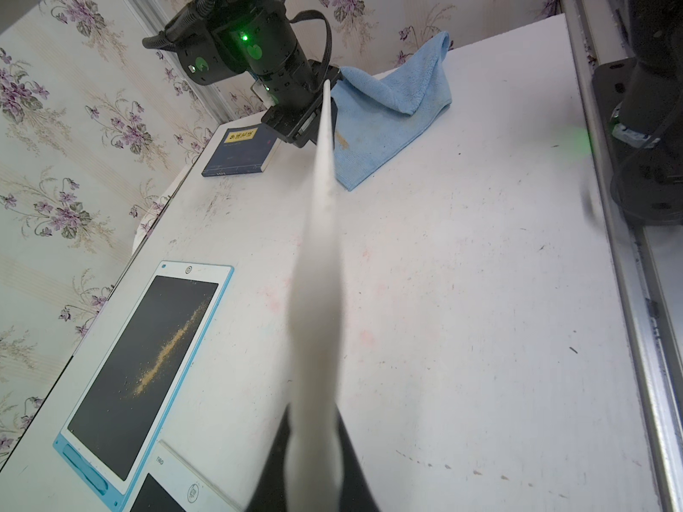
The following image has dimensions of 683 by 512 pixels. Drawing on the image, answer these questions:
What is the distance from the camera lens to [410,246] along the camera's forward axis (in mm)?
323

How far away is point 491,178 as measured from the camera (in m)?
0.331

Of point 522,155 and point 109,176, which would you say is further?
point 109,176

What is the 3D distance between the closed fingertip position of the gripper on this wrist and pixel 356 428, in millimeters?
178

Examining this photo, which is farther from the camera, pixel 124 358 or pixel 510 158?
pixel 124 358

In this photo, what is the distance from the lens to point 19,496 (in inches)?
13.45

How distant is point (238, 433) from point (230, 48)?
0.358 m

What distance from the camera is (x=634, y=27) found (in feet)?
0.746

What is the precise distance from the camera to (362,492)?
0.061 m

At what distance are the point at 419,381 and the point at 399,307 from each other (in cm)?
6.5

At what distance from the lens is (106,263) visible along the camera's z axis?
548 mm

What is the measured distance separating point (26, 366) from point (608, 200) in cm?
81.2

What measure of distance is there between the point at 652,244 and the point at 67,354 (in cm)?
80.2

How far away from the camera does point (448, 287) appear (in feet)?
0.930

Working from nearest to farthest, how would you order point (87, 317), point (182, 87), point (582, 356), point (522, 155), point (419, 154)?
point (582, 356) < point (522, 155) < point (419, 154) < point (87, 317) < point (182, 87)

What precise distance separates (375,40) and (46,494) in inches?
33.44

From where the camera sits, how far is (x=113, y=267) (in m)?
0.559

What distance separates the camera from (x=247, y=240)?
0.436 metres

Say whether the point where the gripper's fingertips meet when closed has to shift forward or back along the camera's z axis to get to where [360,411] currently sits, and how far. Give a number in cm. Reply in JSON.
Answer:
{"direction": "forward", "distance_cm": 15.8}

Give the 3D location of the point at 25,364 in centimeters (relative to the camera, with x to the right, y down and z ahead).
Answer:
(-53.6, 17.3, 43.5)

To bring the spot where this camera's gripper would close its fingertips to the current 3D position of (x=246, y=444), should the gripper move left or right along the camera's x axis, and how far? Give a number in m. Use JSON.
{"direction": "left", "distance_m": 0.084}

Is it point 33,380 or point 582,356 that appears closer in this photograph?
point 582,356

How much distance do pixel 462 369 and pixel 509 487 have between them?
7.2 centimetres

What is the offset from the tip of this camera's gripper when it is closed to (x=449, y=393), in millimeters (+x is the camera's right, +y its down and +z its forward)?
(94, 53, 144)

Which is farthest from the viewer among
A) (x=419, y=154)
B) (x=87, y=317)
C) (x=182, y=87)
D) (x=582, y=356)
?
(x=182, y=87)

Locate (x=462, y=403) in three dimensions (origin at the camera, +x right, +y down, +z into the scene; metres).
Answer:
(0.092, 0.106, 0.233)

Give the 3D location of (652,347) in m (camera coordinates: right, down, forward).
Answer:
(0.206, 0.057, 0.215)
